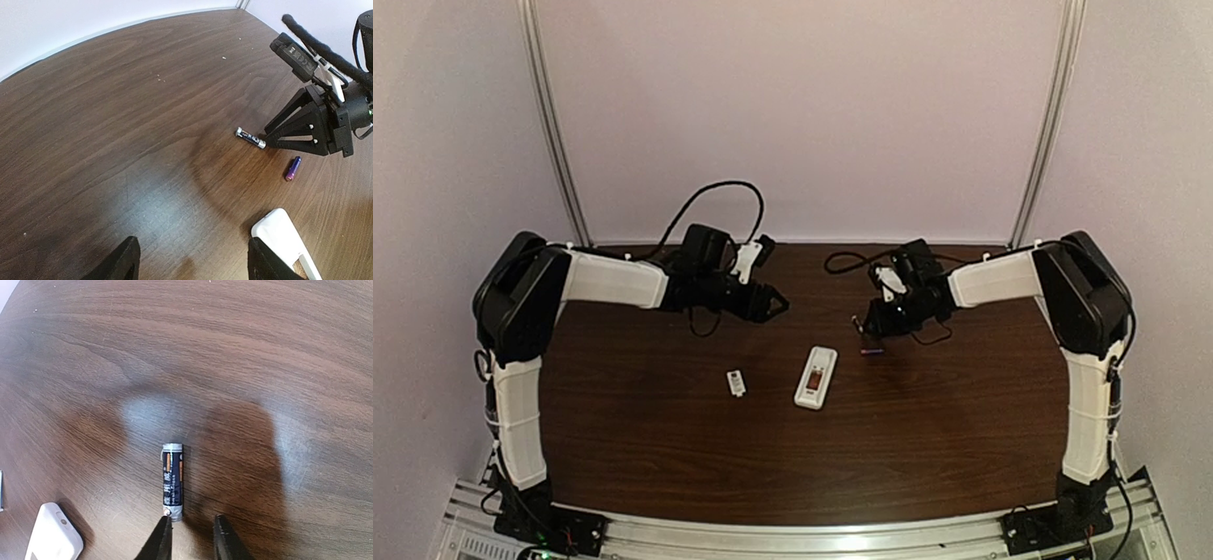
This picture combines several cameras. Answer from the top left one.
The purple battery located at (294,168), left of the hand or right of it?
right

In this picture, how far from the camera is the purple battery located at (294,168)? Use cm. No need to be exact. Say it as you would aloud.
twenty-four centimetres

